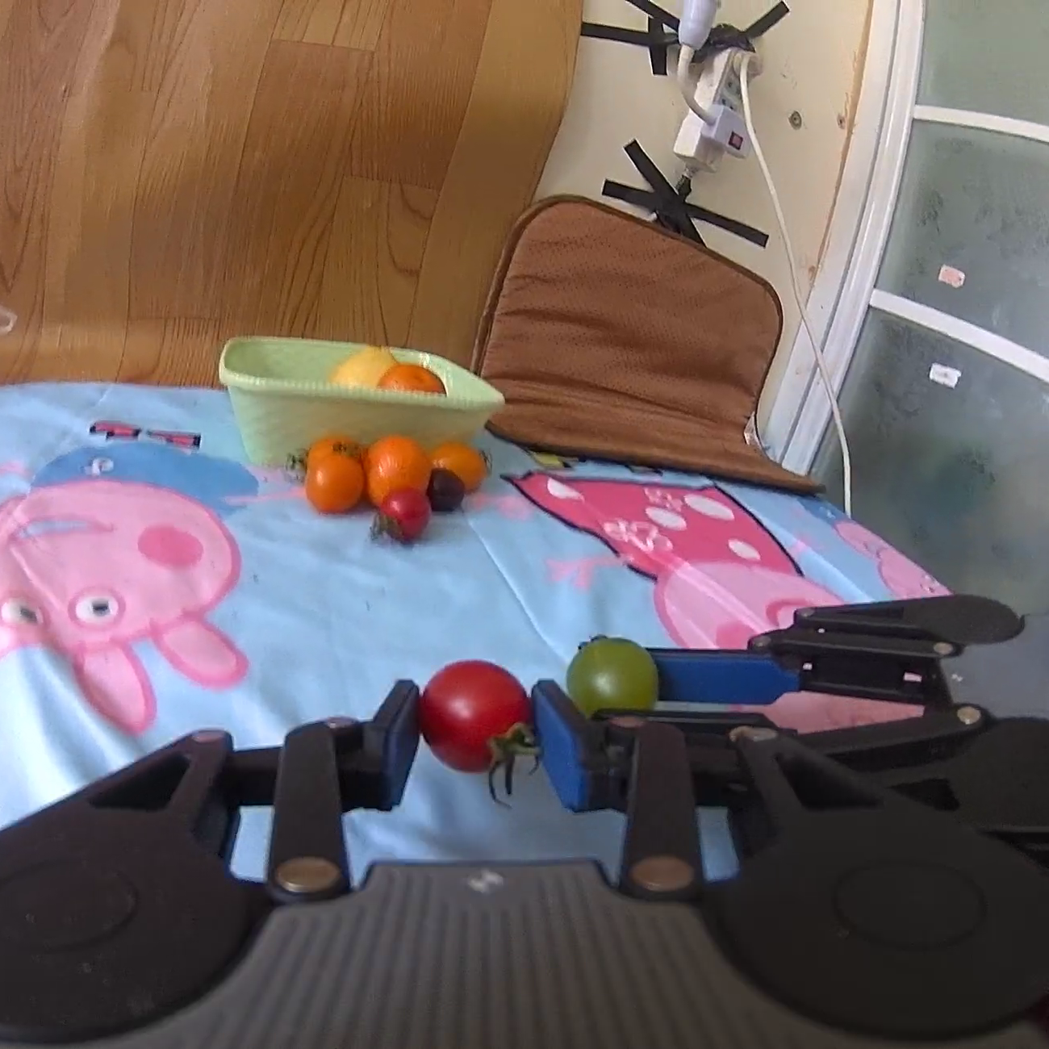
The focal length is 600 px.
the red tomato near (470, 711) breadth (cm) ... 2.7
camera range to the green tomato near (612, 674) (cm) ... 17.4
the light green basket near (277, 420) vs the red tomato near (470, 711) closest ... red tomato
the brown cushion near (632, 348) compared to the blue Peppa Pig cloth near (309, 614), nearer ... blue Peppa Pig cloth
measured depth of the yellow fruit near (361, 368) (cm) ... 36.1
